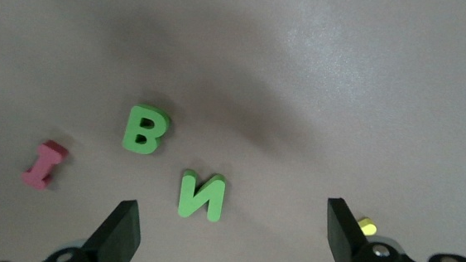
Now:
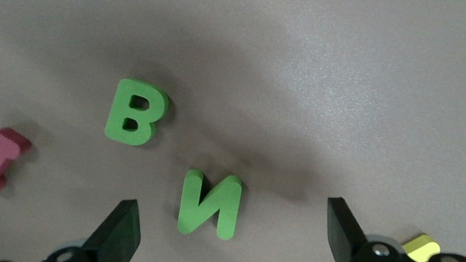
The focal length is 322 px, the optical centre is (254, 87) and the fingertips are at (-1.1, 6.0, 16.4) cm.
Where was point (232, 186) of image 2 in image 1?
[218, 183]
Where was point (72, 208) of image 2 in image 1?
[100, 198]
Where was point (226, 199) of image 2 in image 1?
[213, 192]
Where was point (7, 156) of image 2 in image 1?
[52, 161]
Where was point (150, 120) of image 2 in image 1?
[155, 136]
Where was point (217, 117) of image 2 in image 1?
[206, 131]
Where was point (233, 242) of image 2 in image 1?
[219, 223]
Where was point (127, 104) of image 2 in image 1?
[138, 124]
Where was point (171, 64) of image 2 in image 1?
[171, 92]
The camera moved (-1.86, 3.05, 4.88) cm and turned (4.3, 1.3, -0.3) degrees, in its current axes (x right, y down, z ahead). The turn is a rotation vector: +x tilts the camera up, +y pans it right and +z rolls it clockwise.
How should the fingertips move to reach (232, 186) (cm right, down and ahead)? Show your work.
Same point in image 1: (218, 183)
Lens distortion: small
Without the rotation = (218, 183) rotated by (-4.3, -1.3, 0.3) degrees = (209, 210)
Disparity in y = 210 - 186 = 24 px
Pixels from centre = 210 - 87 = 123 px
Depth = (focal length * move down - pixels from centre * move ahead) / disparity = (322 * 3.05 - 123 * 4.88) / 24 = (982.1 - 600.24) / 24 = 381.86 / 24 = 15.9 cm
Right of the camera = (x - centre x) * depth / focal length = (232 - 254) * 15.9 / 322 = -1.1 cm
Down from the camera = (y - centre y) * depth / focal length = (186 - 87) * 15.9 / 322 = 4.9 cm
Offset = (right, down, depth) - fingertips = (-1.1, 4.9, 15.9) - (-1.1, 6.0, 16.4) = (0.0, -1.1, -0.5) cm
Between the fingers? maybe
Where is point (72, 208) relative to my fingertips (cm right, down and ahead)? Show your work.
Same point in image 1: (100, 198)
Lens distortion: small
Without the rotation = (100, 198) rotated by (-4.3, -1.3, 0.3) degrees = (86, 226)
Disparity in y = 226 - 208 = 18 px
Pixels from centre = 226 - 87 = 139 px
Depth = (focal length * move down - pixels from centre * move ahead) / disparity = (322 * 3.05 - 139 * 4.88) / 18 = (982.1 - 678.32) / 18 = 303.78 / 18 = 16.9 cm
Right of the camera ≈ -9.7 cm
Down from the camera ≈ 6.4 cm
Offset = (right, down, depth) - fingertips = (-9.7, 6.4, 16.9) - (-1.1, 6.0, 16.4) = (-8.6, 0.4, 0.5) cm
Between the fingers? no
